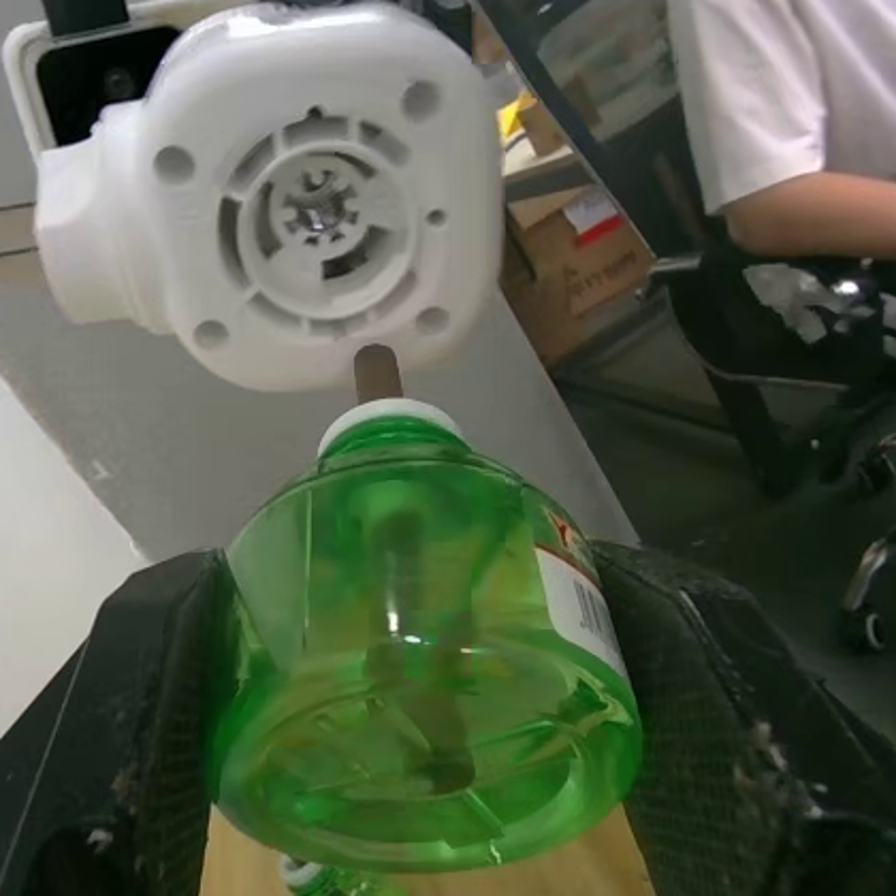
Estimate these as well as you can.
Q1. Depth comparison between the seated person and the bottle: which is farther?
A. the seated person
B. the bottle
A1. A.

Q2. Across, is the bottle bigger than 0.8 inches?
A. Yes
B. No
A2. A.

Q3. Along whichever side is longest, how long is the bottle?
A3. 2 inches

